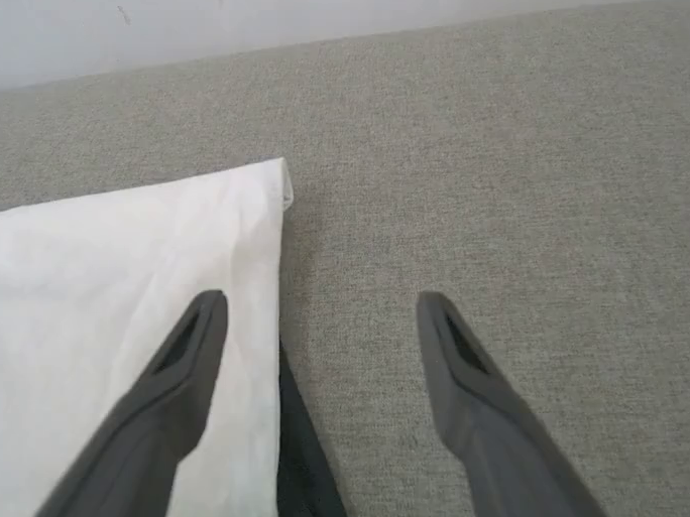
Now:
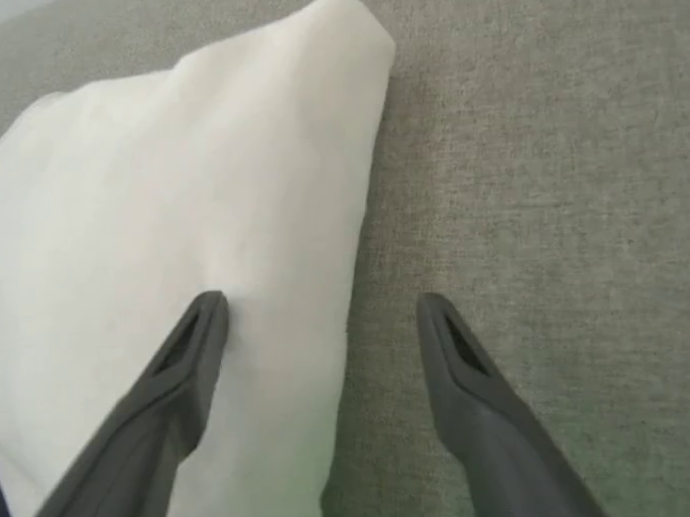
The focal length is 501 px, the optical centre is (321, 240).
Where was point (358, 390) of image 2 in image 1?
hidden
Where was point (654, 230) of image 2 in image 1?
[325, 330]
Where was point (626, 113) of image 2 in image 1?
[323, 257]
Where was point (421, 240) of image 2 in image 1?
hidden
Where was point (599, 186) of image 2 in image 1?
[301, 303]
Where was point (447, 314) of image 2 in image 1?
on the gripper
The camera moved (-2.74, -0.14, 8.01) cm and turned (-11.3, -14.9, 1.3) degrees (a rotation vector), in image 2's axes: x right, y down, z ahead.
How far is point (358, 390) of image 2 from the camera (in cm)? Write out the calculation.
Match in image 1: hidden, so can't triangulate
Depth ≈ 13.7 cm
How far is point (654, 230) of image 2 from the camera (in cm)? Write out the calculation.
Match in image 1: (325, 330)
Lens distortion: small
With the camera's turn undone = (325, 330) rotated by (11.3, 14.9, -1.3) degrees = (459, 230)
Parallax in x = 459 - 654 = -195 px
Pixels from centre = 459 - 321 = 138 px
Depth = (focal length · move right - pixels from centre · move ahead) / parallax = (501 · (-2.74) - 138 · 8.01) / (-195) = (-1372.74 - 1105.38) / (-195) = -2478.12 / (-195) = 12.7 cm
